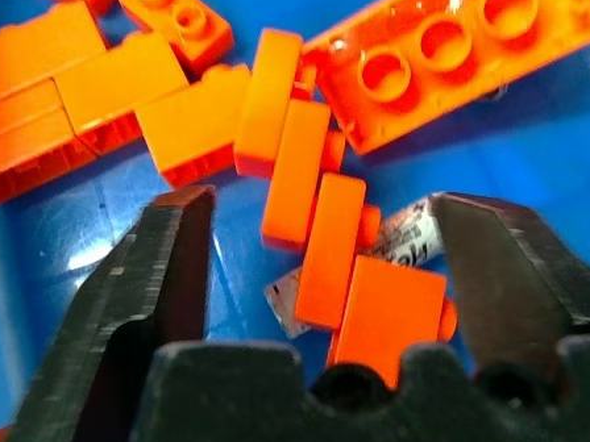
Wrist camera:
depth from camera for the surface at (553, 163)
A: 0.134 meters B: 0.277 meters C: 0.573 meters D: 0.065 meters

A

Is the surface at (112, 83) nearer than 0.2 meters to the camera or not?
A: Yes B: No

A

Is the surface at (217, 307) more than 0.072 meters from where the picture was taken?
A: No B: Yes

B

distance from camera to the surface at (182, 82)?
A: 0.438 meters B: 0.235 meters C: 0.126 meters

C

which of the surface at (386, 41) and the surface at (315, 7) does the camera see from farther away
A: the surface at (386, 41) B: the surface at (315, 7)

B

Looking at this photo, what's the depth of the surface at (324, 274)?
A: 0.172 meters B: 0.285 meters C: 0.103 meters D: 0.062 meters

C

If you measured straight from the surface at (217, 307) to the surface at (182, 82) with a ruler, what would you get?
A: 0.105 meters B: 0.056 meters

B

